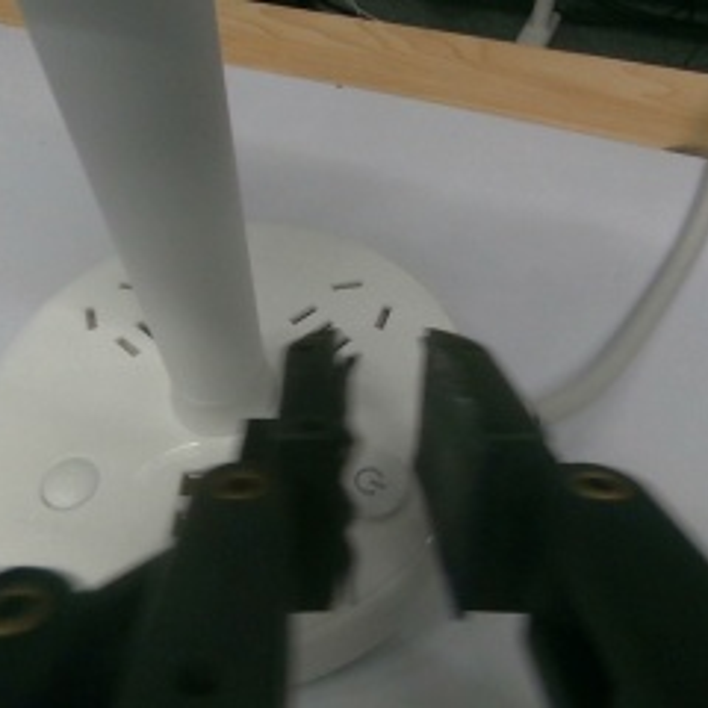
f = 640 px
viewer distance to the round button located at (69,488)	13 cm.
